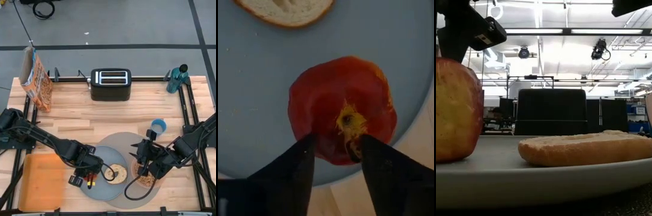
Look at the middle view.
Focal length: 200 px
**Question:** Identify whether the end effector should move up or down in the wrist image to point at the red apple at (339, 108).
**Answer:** Up.

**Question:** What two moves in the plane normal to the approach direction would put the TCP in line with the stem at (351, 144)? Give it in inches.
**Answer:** 0.3 inches right / 0.1 inches down.

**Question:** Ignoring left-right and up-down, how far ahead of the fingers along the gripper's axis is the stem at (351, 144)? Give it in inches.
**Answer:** 0.2 inches.

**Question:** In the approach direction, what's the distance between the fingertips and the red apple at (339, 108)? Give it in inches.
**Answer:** 0.3 inches.

